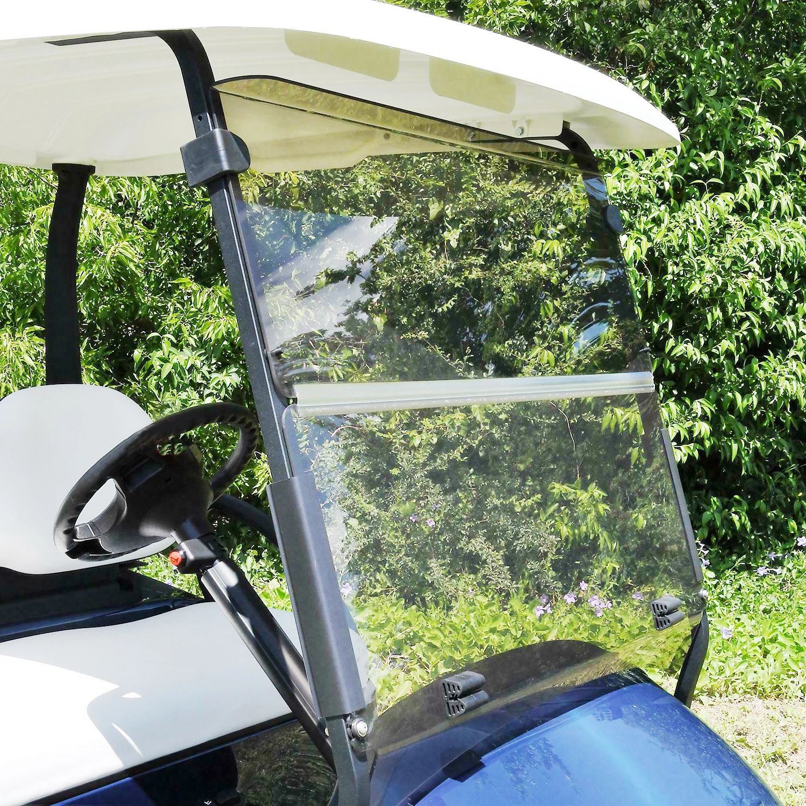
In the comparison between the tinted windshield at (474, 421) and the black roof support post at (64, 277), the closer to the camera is the tinted windshield.
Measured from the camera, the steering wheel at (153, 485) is 7.3 feet away.
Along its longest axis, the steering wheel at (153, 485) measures 1.3 feet.
